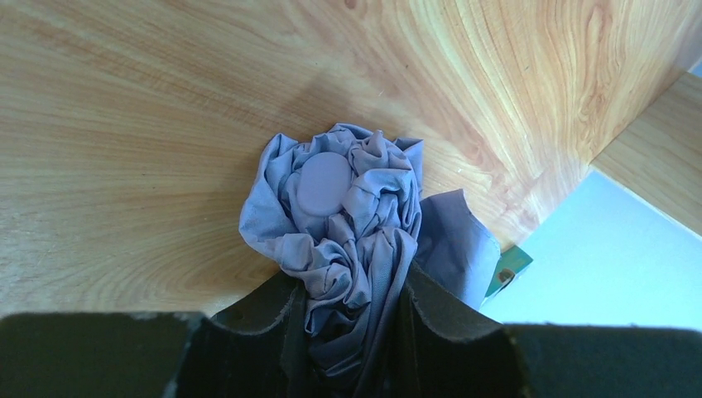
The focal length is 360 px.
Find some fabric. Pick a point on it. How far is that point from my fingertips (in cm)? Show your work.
Where the fingertips would meet: at (354, 244), depth ≈ 14.9 cm
Fabric: at (347, 250), depth ≈ 9.8 cm
Forward = object depth − fingertip depth = 9.8 − 14.9 = -5.1 cm
Right of the fingertips ≈ -0.1 cm
Down from the fingertips ≈ -0.4 cm
Straight-line distance = √(forward² + right² + down²) = √((-5.1)² + (-0.1)² + (-0.4)²) = 5.1 cm
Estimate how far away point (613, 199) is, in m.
0.671
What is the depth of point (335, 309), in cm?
9.8
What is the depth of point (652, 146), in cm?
52.8
